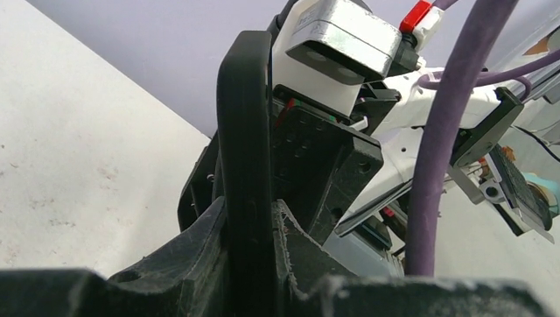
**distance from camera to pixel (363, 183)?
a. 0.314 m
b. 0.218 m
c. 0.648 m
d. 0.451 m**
b.

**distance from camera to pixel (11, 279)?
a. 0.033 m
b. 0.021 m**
a.

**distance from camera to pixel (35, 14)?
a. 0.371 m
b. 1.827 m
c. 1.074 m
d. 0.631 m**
d.

